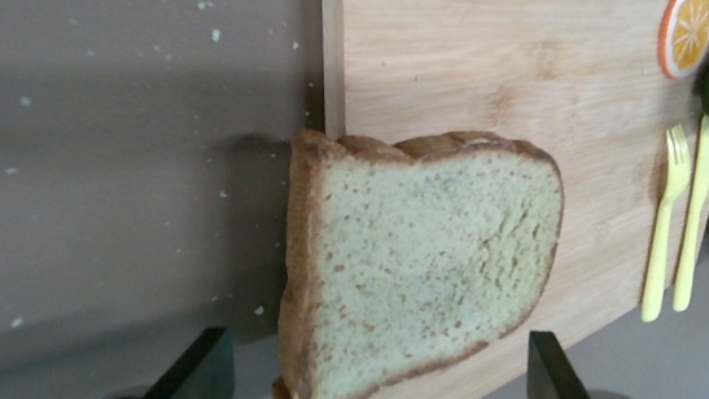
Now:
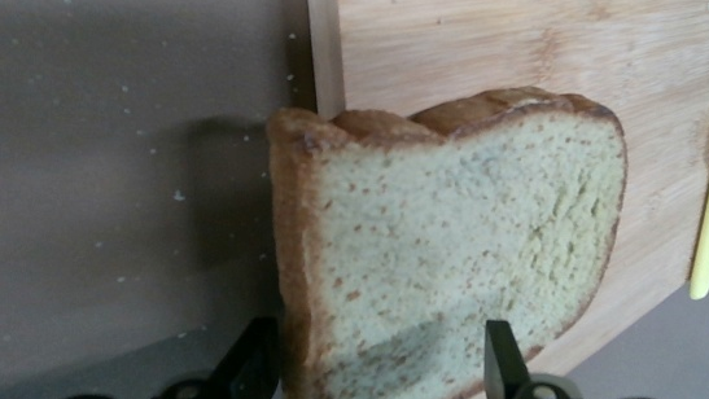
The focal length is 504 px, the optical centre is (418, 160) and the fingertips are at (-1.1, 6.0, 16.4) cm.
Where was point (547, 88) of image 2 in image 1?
[500, 131]
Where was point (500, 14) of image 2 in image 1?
[464, 75]
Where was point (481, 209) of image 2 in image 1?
[440, 217]
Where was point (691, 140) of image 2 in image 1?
[635, 179]
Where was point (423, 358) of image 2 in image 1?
[387, 330]
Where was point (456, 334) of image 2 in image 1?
[415, 316]
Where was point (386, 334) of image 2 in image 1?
[361, 304]
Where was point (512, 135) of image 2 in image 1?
[466, 164]
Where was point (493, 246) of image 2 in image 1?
[448, 249]
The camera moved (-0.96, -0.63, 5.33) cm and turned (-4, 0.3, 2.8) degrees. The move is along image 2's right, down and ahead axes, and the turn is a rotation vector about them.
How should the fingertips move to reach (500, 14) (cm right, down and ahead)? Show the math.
Match in image 1: (464, 75)
Lens distortion: small
Without the rotation = (464, 75) rotated by (4, -0.3, -2.8) degrees = (457, 36)
Parallax in x = 457 − 500 = -43 px
Pixels from centre = 457 − 418 = 39 px
Depth = (focal length × move right − pixels from centre × move ahead) ÷ parallax = (504 × (-0.96) − 39 × 5.33) ÷ (-43) = (-483.84 − 207.87) ÷ (-43) = -691.71 ÷ (-43) = 16.1 cm
Right of the camera = (x − centre x) × depth ÷ focal length = (500 − 418) × 16.1 ÷ 504 = 2.6 cm
Down from the camera = (y − centre y) × depth ÷ focal length = (14 − 160) × 16.1 ÷ 504 = -4.7 cm
From the fingertips = (right, down, depth) − fingertips = (2.6, -4.7, 16.1) − (-1.1, 6.0, 16.4) = (3.7, -10.7, -0.3) cm
Is that point where the fingertips would close? no
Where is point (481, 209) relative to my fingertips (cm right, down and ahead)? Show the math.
Match in image 1: (440, 217)
Lens distortion: small
Without the rotation = (440, 217) rotated by (4, -0.3, -2.8) degrees = (439, 181)
Parallax in x = 439 − 481 = -42 px
Pixels from centre = 439 − 418 = 21 px
Depth = (focal length × move right − pixels from centre × move ahead) ÷ parallax = (504 × (-0.96) − 21 × 5.33) ÷ (-42) = (-483.84 − 111.93) ÷ (-42) = -595.77 ÷ (-42) = 14.2 cm
Right of the camera = (x − centre x) × depth ÷ focal length = (481 − 418) × 14.2 ÷ 504 = 1.8 cm
Down from the camera = (y − centre y) × depth ÷ focal length = (209 − 160) × 14.2 ÷ 504 = 1.4 cm
From the fingertips = (right, down, depth) − fingertips = (1.8, 1.4, 14.2) − (-1.1, 6.0, 16.4) = (2.9, -4.6, -2.2) cm
Is that point where the fingertips would close? no
